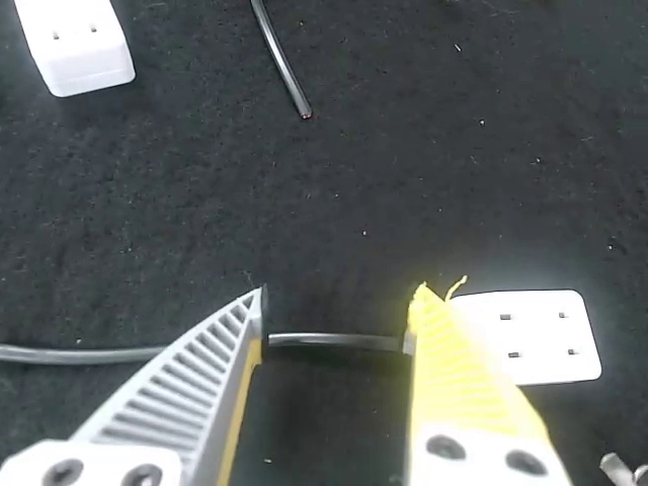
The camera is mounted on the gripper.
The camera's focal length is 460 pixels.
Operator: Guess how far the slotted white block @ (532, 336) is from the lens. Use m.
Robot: 0.147 meters
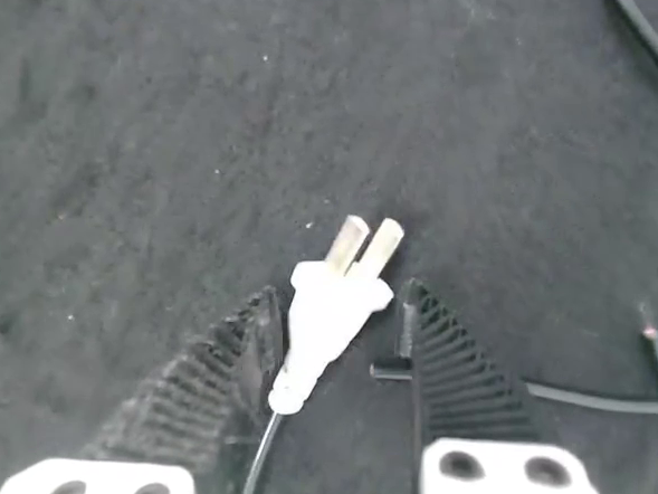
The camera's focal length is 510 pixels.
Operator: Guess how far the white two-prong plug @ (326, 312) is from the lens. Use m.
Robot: 0.114 meters
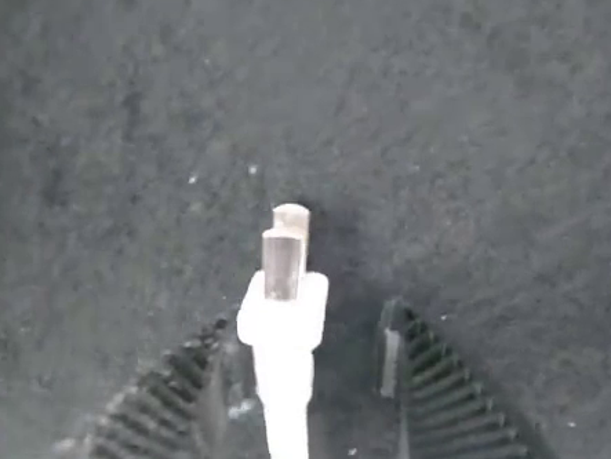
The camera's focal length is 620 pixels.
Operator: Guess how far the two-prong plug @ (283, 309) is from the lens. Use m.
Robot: 0.106 meters
